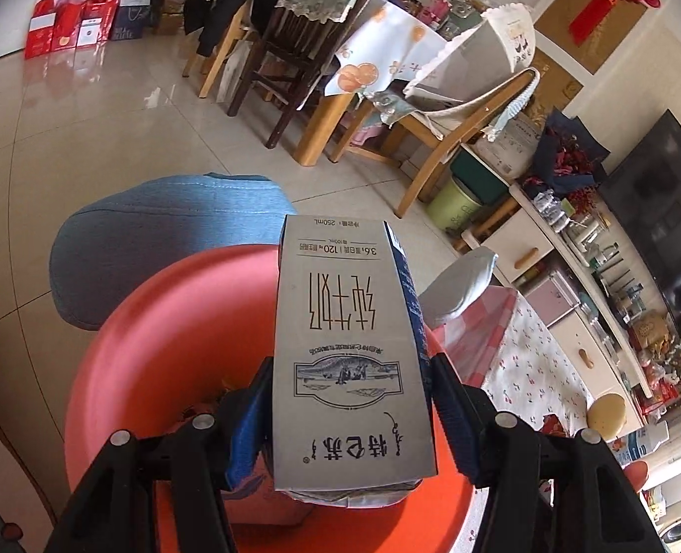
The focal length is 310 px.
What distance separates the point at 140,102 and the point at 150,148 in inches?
17.40

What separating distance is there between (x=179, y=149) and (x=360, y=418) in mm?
1208

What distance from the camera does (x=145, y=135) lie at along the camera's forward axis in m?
0.94

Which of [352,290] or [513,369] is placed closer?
[352,290]

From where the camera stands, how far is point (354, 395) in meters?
0.10

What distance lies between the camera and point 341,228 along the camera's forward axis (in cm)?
15.2

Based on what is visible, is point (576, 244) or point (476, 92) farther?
point (576, 244)

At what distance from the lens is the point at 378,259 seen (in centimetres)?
14.0

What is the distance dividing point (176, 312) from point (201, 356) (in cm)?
3.7

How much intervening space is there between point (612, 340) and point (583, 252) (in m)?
0.51

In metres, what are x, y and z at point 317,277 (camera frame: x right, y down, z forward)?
(-0.010, 0.000, 0.128)

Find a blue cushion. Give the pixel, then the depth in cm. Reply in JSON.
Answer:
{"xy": [171, 222], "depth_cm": 21.4}

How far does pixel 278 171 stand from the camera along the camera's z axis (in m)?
1.14

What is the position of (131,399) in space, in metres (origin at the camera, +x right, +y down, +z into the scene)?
(-0.104, 0.059, 0.115)

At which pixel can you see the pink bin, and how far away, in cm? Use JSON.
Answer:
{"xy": [160, 336], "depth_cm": 13.8}

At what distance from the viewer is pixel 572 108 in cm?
102.3

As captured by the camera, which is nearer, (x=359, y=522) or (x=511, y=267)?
(x=359, y=522)

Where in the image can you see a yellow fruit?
(608, 412)

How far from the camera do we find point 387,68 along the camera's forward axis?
90.7 cm

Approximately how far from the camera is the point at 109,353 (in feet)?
0.34
